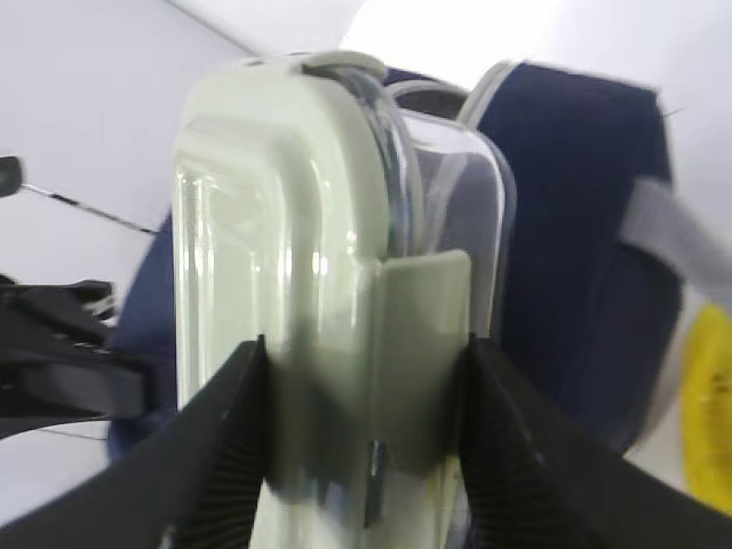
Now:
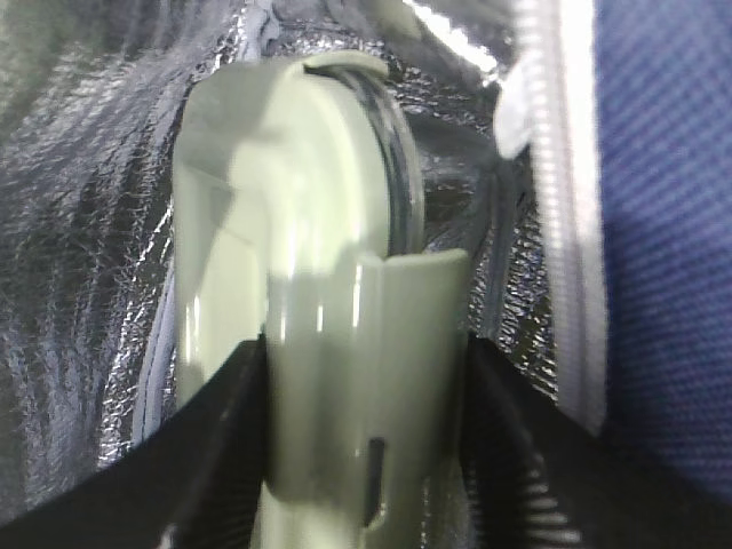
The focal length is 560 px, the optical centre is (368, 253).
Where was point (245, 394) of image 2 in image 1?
on the gripper
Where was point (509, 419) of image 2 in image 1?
on the gripper
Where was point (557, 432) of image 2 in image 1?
on the gripper
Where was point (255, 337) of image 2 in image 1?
moved
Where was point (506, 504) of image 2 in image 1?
on the gripper
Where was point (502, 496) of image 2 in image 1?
on the gripper
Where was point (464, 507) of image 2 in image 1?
moved
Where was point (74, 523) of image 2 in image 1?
on the gripper
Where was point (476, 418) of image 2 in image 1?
on the gripper
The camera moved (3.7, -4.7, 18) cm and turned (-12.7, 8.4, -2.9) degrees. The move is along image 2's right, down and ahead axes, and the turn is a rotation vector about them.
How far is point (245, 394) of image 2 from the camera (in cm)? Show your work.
In image 1: it moves with the camera, so can't triangulate
Depth ~ 9.2 cm
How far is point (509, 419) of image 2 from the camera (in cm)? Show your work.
In image 1: it moves with the camera, so can't triangulate
Depth ~ 8.4 cm
